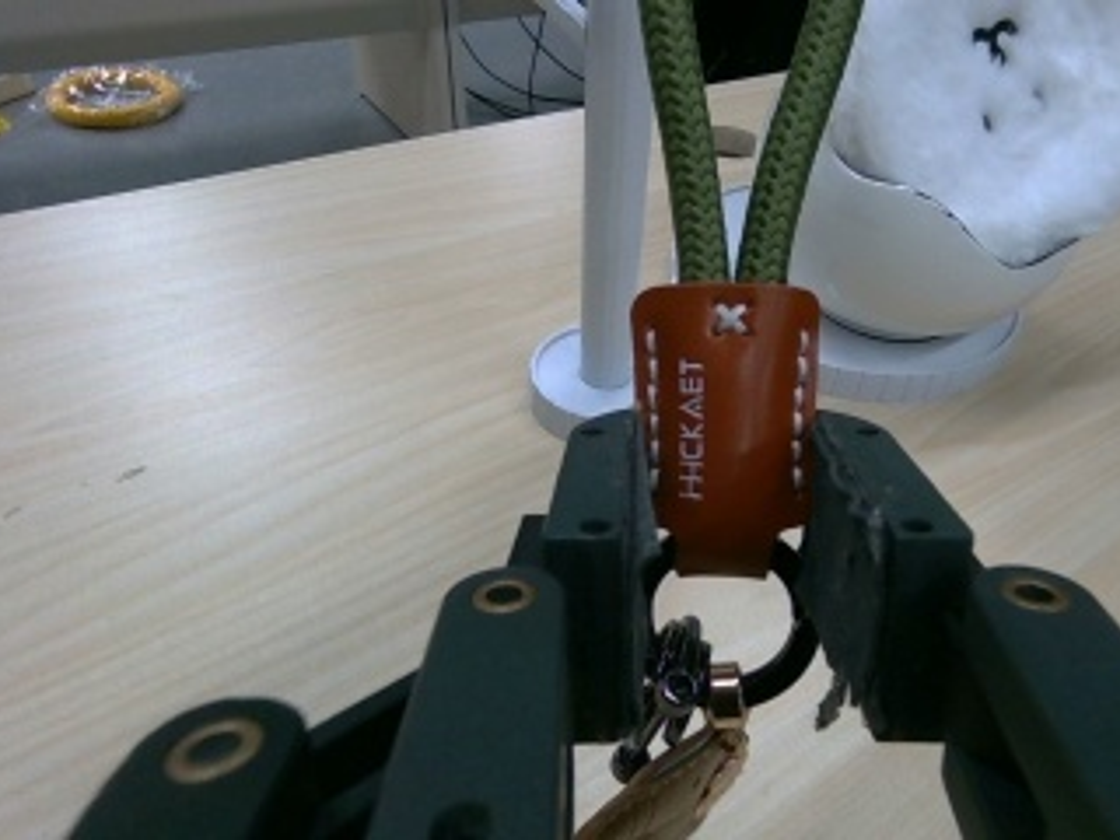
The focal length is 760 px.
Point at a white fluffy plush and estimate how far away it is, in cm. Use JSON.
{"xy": [1006, 120], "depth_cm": 27.9}
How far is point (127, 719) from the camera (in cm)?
19.6
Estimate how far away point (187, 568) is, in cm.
22.9
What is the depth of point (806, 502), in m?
0.09
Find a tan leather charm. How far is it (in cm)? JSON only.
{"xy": [722, 334], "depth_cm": 8.5}
